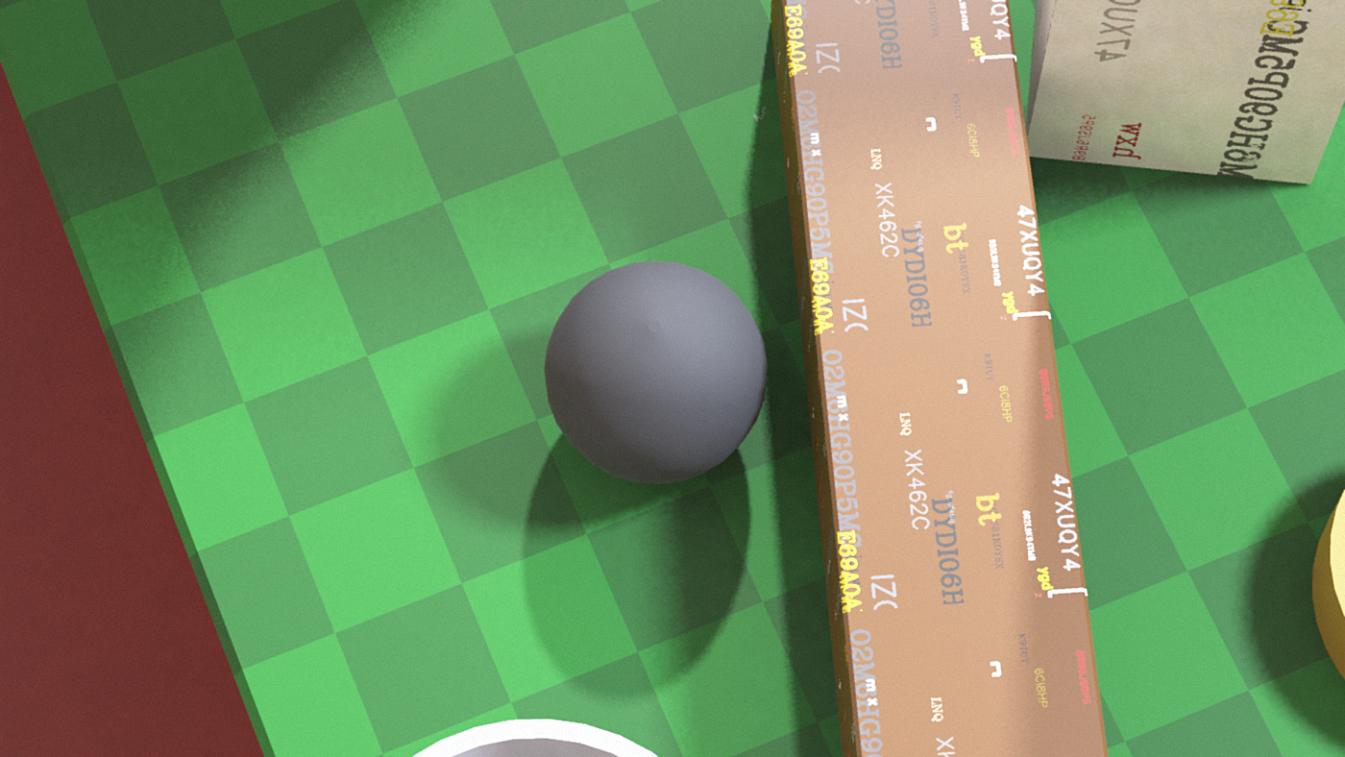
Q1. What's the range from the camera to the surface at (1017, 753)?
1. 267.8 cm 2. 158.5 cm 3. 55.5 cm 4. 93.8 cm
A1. 3

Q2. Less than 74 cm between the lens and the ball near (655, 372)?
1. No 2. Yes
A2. 2

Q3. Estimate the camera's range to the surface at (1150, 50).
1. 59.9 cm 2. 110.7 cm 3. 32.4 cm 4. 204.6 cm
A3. 1

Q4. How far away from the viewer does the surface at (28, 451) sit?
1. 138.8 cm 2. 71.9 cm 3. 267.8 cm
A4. 1

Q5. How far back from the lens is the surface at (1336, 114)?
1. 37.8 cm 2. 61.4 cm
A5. 2

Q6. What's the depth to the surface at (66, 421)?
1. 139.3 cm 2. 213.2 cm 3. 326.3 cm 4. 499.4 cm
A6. 1

